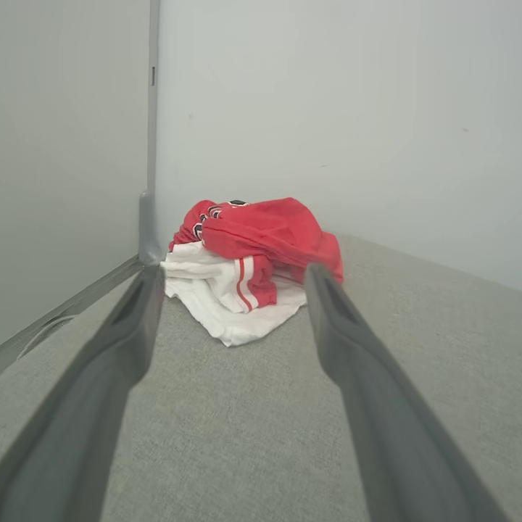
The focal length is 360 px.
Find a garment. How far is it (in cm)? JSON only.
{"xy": [205, 283], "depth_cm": 36.2}
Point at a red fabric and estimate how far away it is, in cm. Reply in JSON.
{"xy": [269, 230], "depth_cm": 33.9}
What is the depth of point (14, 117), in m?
0.55
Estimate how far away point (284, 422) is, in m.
0.25
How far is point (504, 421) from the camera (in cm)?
25.7
